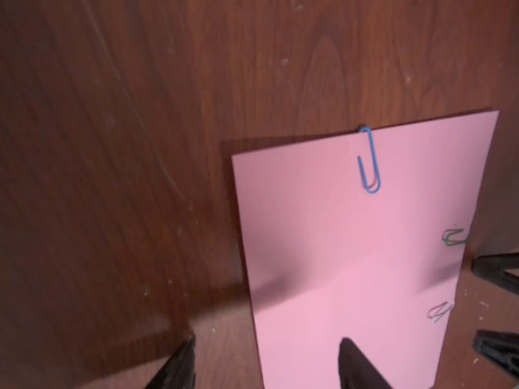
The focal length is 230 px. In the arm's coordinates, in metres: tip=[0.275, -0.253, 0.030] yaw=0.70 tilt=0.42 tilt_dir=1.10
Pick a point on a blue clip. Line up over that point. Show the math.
Blue clip: pixel (365, 129)
Where the gripper would land: (256, 320)
Error right in the picture ≈ 0.050 m
Error up in the picture ≈ 0.078 m
Picture right, in the arm's axes = (cos(yaw), sin(yaw)) = (cos(0.70), sin(0.70)) = (0.765, 0.644)
Picture up, in the arm's axes = (-sin(yaw), cos(yaw)) = (-0.644, 0.765)
Move = error right × picture right + error up × picture up = 0.050 × (0.765, 0.644) + 0.078 × (-0.644, 0.765) = (-0.012, 0.092) m
Goal = tip + move = (0.275, -0.253) + (-0.012, 0.092) = (0.263, -0.161) m
Length of the move = √((-0.012)² + 0.092²) = 0.093 m
Lined up before the move (within 0.02 m)? 0.093 ≥ 0.02, so no
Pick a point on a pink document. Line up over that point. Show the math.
Pink document: pixel (353, 266)
Where the gripper would land: (256, 320)
Error right in the picture ≈ 0.054 m
Error up in the picture ≈ 0.015 m
Picture right, in the arm's axes = (cos(yaw), sin(yaw)) = (cos(0.70), sin(0.70)) = (0.765, 0.644)
Picture up, in the arm's axes = (-sin(yaw), cos(yaw)) = (-0.644, 0.765)
Move = error right × picture right + error up × picture up = 0.054 × (0.765, 0.644) + 0.015 × (-0.644, 0.765) = (0.032, 0.046) m
Goal = tip + move = (0.275, -0.253) + (0.032, 0.046) = (0.307, -0.207) m
Length of the move = √(0.032² + 0.046²) = 0.056 m
Lined up before the move (within 0.02 m)? 0.056 ≥ 0.02, so no
